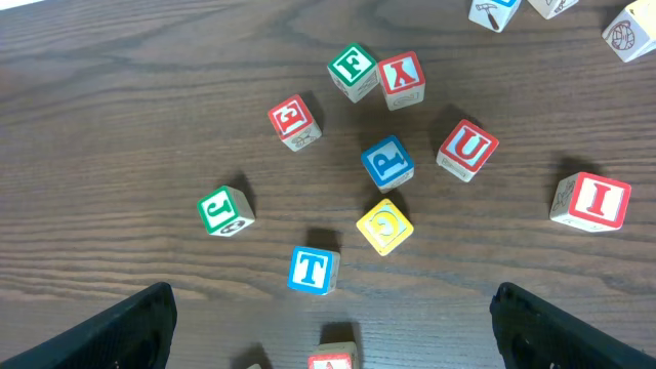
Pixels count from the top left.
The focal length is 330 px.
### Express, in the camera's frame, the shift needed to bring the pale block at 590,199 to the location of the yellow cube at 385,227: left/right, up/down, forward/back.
left: 0.126 metres, down: 0.020 metres, forward: 0.024 metres

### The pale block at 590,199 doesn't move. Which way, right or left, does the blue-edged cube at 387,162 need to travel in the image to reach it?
right

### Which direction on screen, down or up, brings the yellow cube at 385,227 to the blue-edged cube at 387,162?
up

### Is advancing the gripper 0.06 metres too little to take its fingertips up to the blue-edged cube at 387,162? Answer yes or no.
yes

